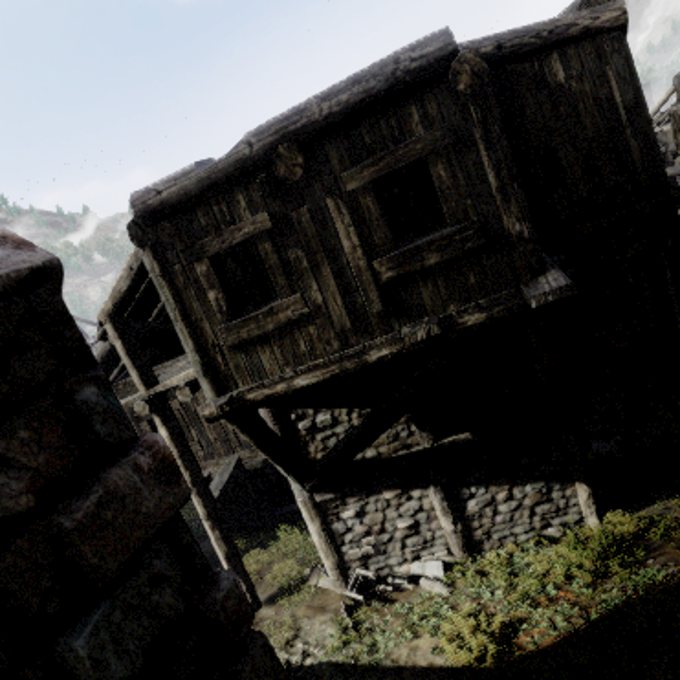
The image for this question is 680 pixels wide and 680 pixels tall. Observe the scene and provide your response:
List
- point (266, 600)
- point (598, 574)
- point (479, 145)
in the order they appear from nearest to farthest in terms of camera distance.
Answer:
point (479, 145), point (598, 574), point (266, 600)

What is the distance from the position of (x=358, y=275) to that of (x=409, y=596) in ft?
20.7

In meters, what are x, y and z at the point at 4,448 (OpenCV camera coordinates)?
(-1.31, 0.42, 2.16)

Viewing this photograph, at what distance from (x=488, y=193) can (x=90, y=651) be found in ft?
22.4

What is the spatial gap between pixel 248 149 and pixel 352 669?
26.1 ft

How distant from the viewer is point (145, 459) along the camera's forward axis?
107 inches

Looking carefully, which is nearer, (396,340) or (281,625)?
(396,340)

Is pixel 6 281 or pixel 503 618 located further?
pixel 503 618

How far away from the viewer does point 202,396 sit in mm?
13674

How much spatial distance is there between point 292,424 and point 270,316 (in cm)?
334

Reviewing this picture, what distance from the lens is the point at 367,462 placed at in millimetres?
10901

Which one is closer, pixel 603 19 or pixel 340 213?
pixel 340 213

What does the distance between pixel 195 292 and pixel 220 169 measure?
1.63m

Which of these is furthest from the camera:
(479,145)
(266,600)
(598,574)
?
(266,600)

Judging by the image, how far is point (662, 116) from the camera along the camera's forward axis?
162ft

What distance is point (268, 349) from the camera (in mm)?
8353

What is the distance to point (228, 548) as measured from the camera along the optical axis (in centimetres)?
1186

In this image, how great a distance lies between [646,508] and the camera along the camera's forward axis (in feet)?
35.4

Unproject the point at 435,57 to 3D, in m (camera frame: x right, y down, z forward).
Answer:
(1.03, -3.11, 7.34)

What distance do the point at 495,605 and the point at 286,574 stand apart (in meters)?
5.60

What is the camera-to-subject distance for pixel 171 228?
26.5 feet

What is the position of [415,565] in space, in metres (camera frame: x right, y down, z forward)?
(1.47, 4.42, 11.10)

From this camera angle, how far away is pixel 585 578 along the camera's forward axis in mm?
9048
